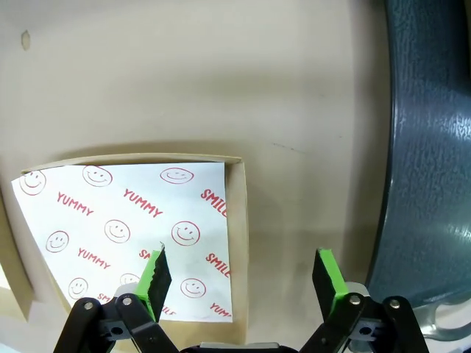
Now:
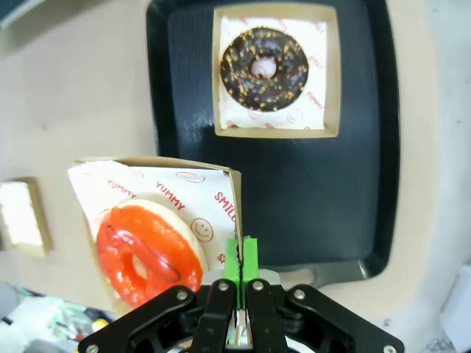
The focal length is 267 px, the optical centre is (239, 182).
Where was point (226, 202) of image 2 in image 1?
moved
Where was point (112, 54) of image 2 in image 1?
out of view
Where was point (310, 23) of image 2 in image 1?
out of view
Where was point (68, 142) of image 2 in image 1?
[87, 63]
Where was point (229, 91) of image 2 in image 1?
out of view
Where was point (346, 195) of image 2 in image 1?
out of view
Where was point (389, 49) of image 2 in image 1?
out of view
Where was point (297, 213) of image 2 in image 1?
out of view
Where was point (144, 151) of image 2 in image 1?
[317, 97]
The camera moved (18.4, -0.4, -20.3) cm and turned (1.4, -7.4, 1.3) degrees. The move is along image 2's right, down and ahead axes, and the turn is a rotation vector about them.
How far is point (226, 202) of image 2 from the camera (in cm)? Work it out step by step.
Match in image 1: it moved, so can't triangulate
Depth by eye ≈ 14.4 cm
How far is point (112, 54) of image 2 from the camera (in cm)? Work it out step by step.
Match in image 1: out of view, so can't triangulate
Depth by eye ≈ 30.3 cm
